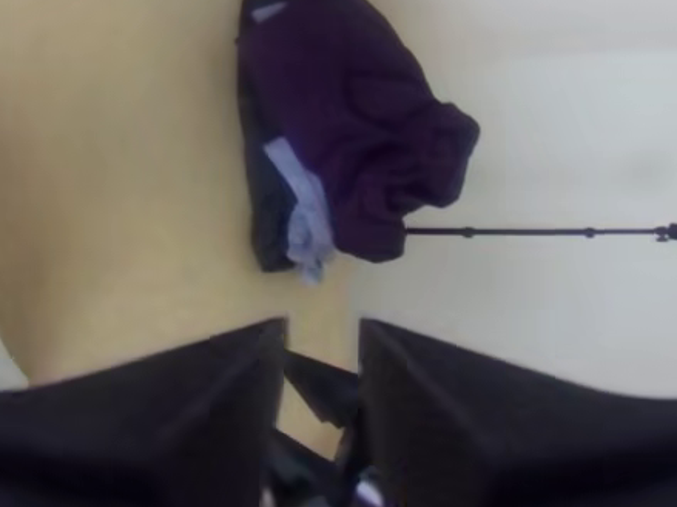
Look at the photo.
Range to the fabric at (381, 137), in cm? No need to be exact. Approximately 52 cm
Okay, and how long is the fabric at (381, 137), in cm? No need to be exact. Approximately 25 cm
